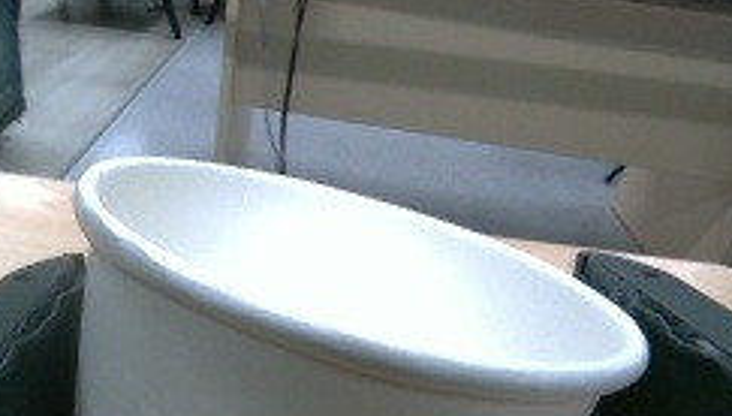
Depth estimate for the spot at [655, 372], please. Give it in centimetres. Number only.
8.1
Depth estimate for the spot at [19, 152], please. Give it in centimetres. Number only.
174.1
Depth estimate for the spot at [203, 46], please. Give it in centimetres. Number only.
296.4
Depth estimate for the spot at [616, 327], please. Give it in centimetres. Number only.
8.0
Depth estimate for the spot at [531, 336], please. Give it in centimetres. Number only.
9.4
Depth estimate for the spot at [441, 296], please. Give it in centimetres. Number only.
11.1
